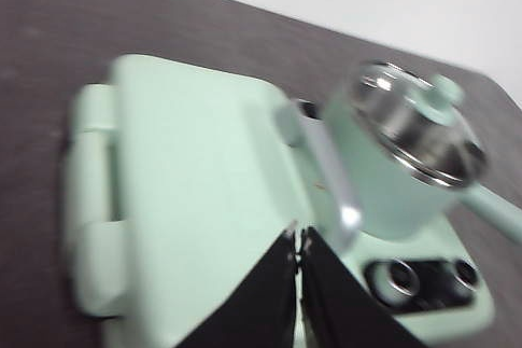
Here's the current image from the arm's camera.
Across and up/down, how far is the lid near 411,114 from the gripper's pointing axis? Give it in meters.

To line the gripper up with the lid near 411,114 in its own frame, it should move 0.101 meters right and 0.073 meters down.

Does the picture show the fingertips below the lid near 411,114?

Yes.

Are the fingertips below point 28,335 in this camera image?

No.

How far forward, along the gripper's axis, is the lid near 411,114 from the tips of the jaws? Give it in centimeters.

Along where the gripper points, the separation between its tips and the lid near 411,114 is 31.1 centimeters.

